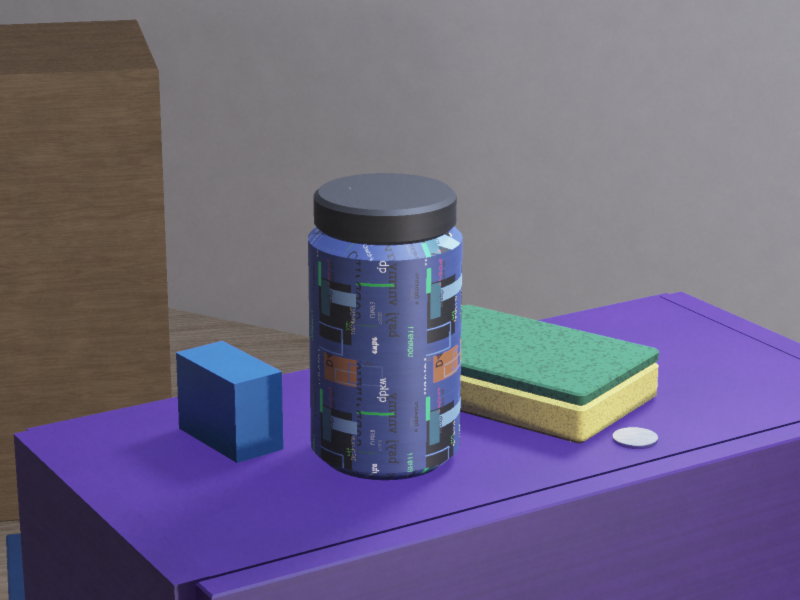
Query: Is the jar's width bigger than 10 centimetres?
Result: Nope.
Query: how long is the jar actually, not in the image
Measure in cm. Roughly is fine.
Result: 13 centimetres.
